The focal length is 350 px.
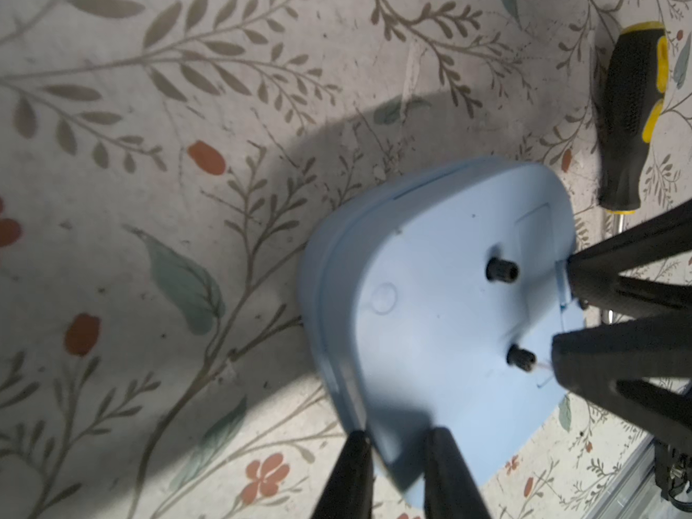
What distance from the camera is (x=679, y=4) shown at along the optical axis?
0.176 meters

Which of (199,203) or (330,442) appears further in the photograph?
(330,442)

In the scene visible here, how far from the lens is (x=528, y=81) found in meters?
0.137

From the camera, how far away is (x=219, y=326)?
105 millimetres

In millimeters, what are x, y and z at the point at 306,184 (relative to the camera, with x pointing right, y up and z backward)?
(-11, 21, -107)

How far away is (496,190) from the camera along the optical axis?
0.286 ft

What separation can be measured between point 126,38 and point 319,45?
0.046 meters

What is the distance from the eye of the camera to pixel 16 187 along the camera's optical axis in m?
0.083

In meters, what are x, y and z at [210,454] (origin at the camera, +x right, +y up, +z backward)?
(-0.038, -0.053, -0.110)

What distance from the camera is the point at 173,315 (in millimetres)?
100

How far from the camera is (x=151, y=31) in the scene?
0.087 meters

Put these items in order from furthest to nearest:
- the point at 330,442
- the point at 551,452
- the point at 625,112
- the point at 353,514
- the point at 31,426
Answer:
the point at 551,452
the point at 625,112
the point at 330,442
the point at 31,426
the point at 353,514

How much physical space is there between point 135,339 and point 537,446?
0.197 metres

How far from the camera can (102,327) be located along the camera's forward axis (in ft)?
0.309

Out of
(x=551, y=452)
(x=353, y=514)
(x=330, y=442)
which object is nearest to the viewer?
(x=353, y=514)

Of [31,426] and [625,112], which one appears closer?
[31,426]

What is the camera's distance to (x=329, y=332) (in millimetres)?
89

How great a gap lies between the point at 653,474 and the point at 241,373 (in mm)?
355

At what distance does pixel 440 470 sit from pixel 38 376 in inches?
3.65

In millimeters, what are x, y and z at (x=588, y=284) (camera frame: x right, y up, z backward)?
(81, -8, -107)

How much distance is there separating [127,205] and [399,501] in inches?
5.50

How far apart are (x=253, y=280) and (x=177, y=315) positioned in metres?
0.020

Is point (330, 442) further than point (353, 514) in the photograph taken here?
Yes
